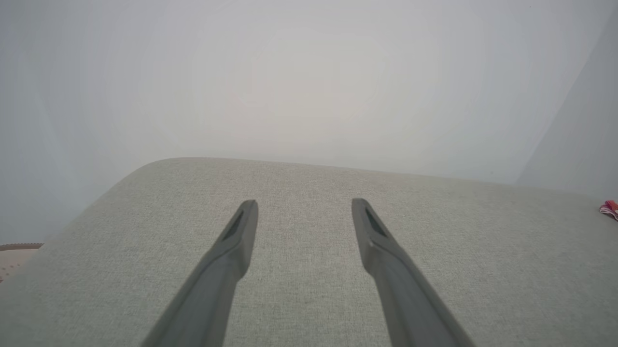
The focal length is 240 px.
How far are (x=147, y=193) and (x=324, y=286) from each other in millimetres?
294

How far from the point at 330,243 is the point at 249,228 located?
0.21m

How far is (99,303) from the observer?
7.95 inches

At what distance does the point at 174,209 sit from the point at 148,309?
14.3cm

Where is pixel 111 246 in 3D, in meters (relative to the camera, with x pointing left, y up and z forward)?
(0.220, -0.091, 0.259)

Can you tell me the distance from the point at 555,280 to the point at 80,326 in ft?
1.55

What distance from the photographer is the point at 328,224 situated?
0.31 m

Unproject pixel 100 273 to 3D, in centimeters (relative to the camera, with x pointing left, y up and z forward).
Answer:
(20.8, -10.8, 22.8)

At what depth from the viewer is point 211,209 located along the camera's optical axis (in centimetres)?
32.3

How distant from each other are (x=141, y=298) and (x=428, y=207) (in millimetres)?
358

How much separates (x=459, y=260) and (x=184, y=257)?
0.31 meters

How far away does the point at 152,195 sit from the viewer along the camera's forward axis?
34.7cm

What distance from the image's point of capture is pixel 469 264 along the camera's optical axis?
0.855 feet

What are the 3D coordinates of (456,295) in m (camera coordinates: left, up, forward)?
(-0.151, -0.131, 0.232)

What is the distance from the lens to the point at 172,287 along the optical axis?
221 millimetres

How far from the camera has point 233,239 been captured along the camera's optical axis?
83 millimetres

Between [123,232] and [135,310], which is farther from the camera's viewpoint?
[123,232]

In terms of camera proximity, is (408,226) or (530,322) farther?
(408,226)

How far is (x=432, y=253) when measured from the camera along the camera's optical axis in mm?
273

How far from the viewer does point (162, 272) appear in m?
0.23
